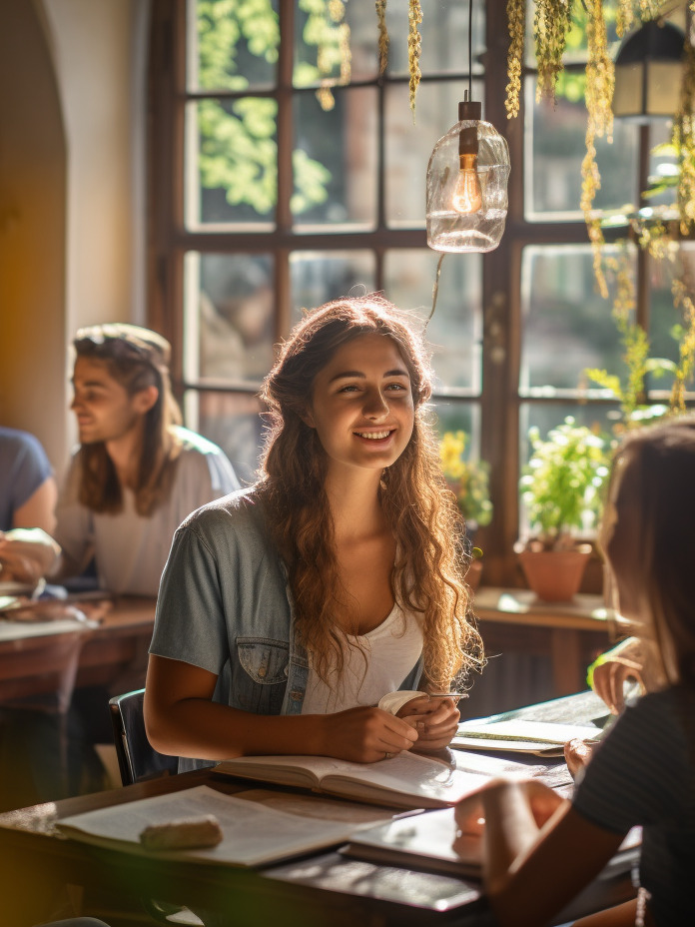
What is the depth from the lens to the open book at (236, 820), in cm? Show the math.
Edges: (65, 818), (341, 843)
Physical size across the line of sight ~ 32.7 cm
Size in the image = sqrt((341 - 65)**2 + (843 - 818)**2) = 277 px
Focal length ~ 1220 px
Depth = focal length * physical size / size in the image = 1220 * 32.7 / 277 = 144.0 cm
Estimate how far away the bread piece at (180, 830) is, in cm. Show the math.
Edges: (139, 841), (221, 828)
Physical size across the line of sight ~ 9.3 cm
Size in the image = sqrt((221 - 139)**2 + (841 - 828)**2) = 83 px
Depth = focal length * physical size / size in the image = 1220 * 9.3 / 83 = 136.7 cm
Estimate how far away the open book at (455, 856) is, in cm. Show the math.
Edges: (353, 833), (636, 862)
Physical size across the line of sight ~ 31.9 cm
Size in the image = sqrt((636 - 353)**2 + (862 - 833)**2) = 284 px
Depth = focal length * physical size / size in the image = 1220 * 31.9 / 284 = 137.0 cm
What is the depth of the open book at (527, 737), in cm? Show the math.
Edges: (458, 729), (597, 740)
Physical size across the line of sight ~ 22.4 cm
Size in the image = sqrt((597 - 458)**2 + (740 - 729)**2) = 139 px
Depth = focal length * physical size / size in the image = 1220 * 22.4 / 139 = 196.6 cm
